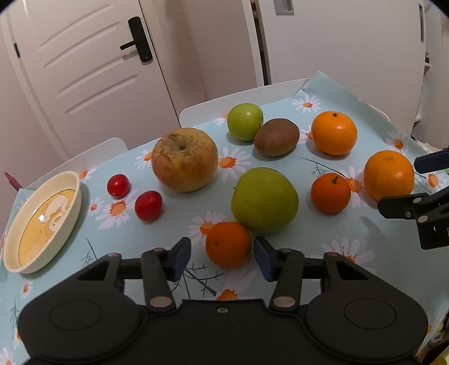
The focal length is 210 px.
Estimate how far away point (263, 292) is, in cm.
14.8
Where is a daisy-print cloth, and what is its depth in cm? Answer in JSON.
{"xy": [384, 246], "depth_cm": 14.4}
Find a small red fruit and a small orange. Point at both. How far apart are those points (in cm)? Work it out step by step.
Small red fruit: pixel (148, 203), depth ≈ 20.8 cm
Small orange: pixel (228, 241), depth ≈ 15.3 cm
Offset in the image plane ≈ 8.5 cm
Depth offset = 20.8 − 15.3 = 5.5 cm
Distance = √(offset in the image plane² + depth offset²) = √(8.5² + 5.5²) = 10.1 cm
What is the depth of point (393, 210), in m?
0.12
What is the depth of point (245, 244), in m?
0.15
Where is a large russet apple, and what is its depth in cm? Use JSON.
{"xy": [184, 157], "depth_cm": 20.1}
